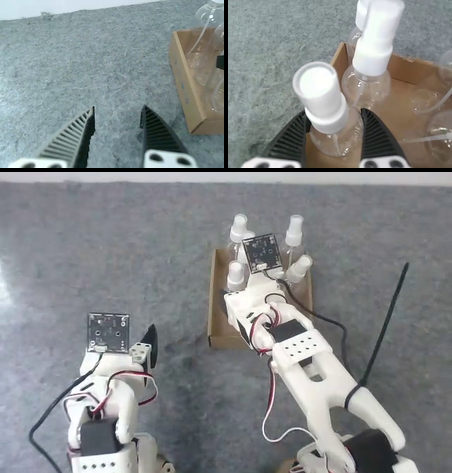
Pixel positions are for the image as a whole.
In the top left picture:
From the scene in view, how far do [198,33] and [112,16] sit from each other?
237 mm

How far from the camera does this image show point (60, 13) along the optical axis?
488mm

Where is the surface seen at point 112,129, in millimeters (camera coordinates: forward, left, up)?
(235, -2, -65)

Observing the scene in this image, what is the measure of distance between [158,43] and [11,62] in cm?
33.1

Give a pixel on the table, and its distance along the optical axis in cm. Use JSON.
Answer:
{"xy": [88, 63], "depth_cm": 33.4}

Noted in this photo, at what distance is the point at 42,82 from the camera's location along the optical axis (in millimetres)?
313

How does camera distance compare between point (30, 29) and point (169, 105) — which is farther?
point (30, 29)

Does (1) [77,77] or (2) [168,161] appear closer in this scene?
(2) [168,161]

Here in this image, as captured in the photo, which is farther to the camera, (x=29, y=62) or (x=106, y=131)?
(x=29, y=62)

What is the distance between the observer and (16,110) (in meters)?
0.280

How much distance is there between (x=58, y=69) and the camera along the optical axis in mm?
331

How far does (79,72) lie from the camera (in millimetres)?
320

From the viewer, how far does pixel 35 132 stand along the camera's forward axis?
9.88 inches

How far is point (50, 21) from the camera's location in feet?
1.473

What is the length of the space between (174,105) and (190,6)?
320 mm

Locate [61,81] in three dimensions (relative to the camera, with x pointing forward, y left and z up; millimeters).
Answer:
(311, 98, 8)

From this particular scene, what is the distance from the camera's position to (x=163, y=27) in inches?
14.90

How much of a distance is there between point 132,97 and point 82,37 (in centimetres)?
21.2
